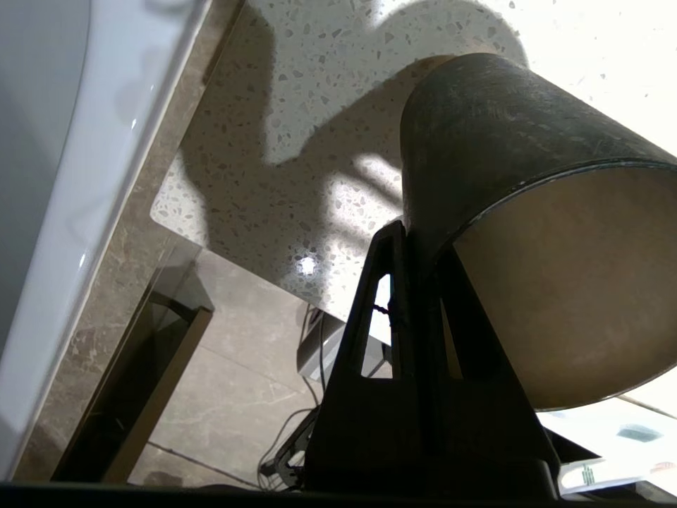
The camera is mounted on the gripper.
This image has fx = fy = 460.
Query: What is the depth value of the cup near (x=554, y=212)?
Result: 163 millimetres
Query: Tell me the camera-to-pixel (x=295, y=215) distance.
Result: 258 millimetres
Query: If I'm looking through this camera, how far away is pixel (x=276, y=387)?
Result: 1608 millimetres
